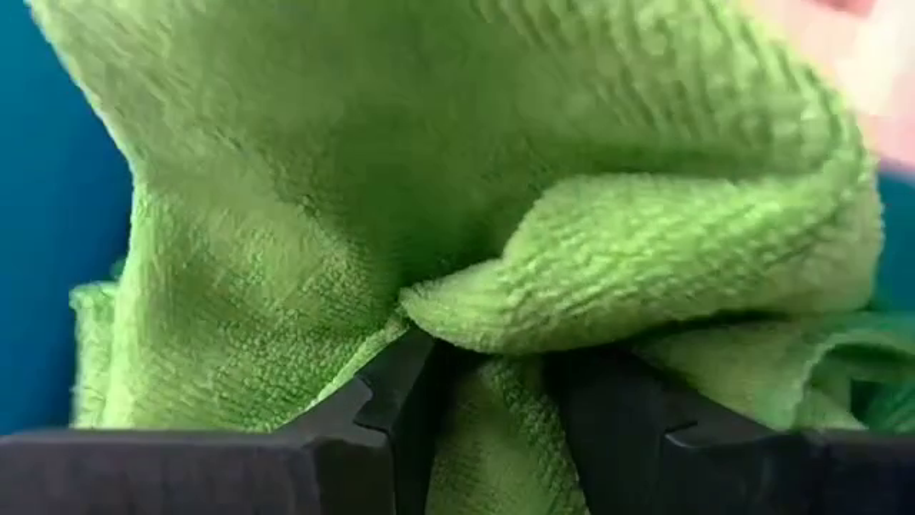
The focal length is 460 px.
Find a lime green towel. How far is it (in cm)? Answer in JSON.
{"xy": [472, 186], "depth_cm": 8.6}
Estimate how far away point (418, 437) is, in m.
0.073
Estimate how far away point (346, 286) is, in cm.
9.4
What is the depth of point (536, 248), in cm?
7.6
